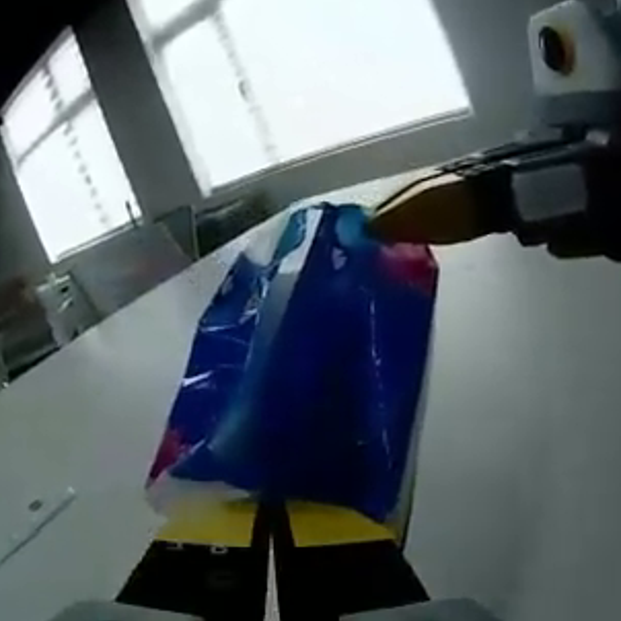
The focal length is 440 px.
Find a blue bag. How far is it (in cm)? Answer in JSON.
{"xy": [297, 399], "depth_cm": 12.4}
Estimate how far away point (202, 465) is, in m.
0.111
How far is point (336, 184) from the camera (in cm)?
238.2
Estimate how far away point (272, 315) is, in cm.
13.8
